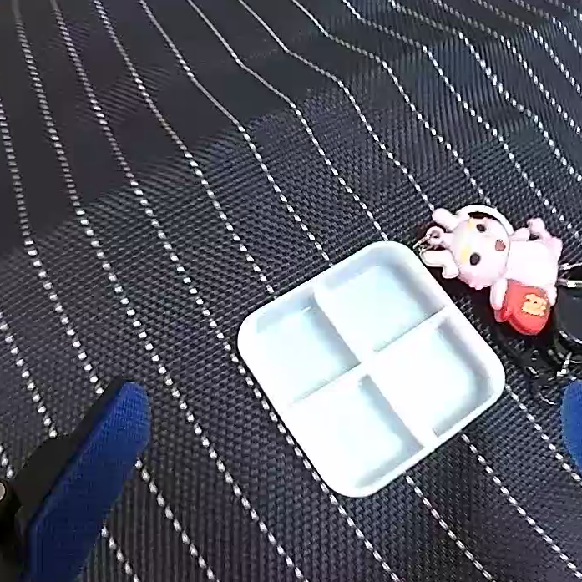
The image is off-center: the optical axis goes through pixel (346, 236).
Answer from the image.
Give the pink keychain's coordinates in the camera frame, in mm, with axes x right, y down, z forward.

35, 1, 151

